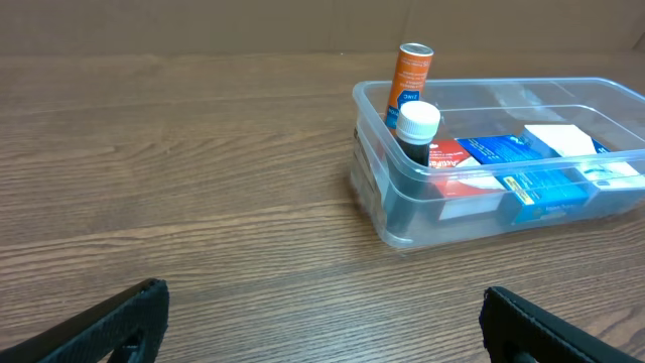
- Report the depth value at the container at (404, 218).
- 0.258 metres.
- what is distance between the container at (404, 218) and point (408, 144)
- 0.058 metres.
- How much distance separates the camera from point (415, 211)?
- 0.252 metres.
- What is the distance between the camera and point (439, 58)?
- 0.641 metres.
- camera to point (513, 23) distance pls
- 0.670 metres.
- camera to point (612, 192) distance pls
- 0.311 metres.
- What's the depth of point (408, 144) in this frame?
- 0.250 metres.
- Please tell me whether point (293, 193) or point (492, 166) is farther from the camera.
- Point (293, 193).
